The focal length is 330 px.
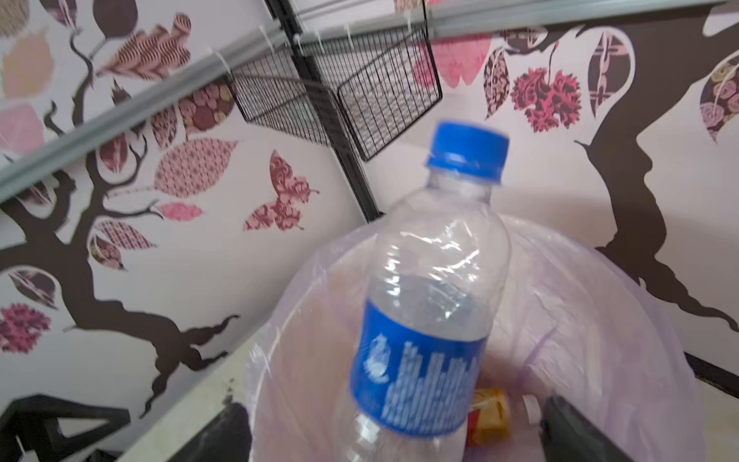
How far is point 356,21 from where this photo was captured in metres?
0.493

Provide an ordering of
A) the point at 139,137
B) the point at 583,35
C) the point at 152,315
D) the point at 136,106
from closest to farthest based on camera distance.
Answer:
1. the point at 583,35
2. the point at 136,106
3. the point at 139,137
4. the point at 152,315

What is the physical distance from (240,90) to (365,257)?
1.442 ft

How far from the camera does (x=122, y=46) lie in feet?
1.720

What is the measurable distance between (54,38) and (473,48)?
569 millimetres

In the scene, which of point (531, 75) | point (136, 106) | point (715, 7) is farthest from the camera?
point (136, 106)

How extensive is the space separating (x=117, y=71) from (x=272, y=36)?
24.7 cm

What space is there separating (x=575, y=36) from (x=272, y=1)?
51.9 cm

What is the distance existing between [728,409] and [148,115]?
86.4 centimetres

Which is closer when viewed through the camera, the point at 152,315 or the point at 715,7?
the point at 715,7

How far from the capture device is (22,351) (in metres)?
0.571

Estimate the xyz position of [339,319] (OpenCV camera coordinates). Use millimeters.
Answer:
(-28, 80, 322)

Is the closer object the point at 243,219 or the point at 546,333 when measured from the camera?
the point at 546,333

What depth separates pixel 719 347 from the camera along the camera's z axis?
1.231 feet

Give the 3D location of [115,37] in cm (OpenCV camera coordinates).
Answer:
(-37.7, -27.1, 51.7)

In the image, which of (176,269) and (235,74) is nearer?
(235,74)

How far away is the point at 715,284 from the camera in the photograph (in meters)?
0.346

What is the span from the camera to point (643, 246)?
0.388 metres

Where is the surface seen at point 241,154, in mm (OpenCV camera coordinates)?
(-252, -143, 674)

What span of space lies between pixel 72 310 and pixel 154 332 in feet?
0.431

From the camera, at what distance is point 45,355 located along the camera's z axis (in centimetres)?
59.0

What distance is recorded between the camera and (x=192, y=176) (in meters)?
0.635

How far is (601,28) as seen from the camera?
28.9 centimetres
